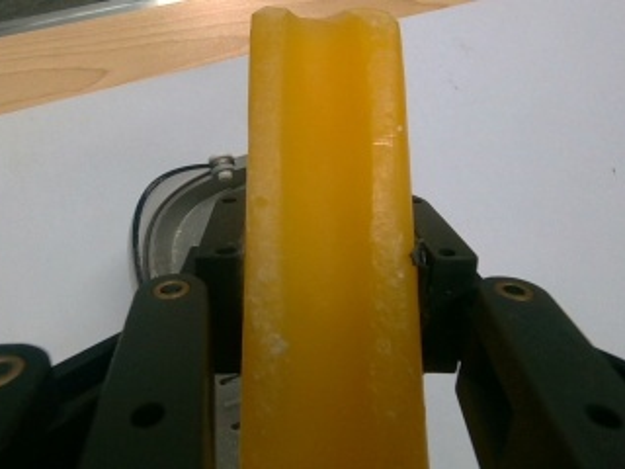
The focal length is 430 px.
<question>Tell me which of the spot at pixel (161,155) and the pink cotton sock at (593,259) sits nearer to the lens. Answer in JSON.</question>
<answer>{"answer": null}</answer>
<question>Can you see the block? Answer in JSON.</question>
<answer>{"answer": true}</answer>
<question>Camera-to-spot at pixel (41,102) range? (Unit: cm) Answer in JSON.</question>
<answer>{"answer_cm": 22.3}</answer>
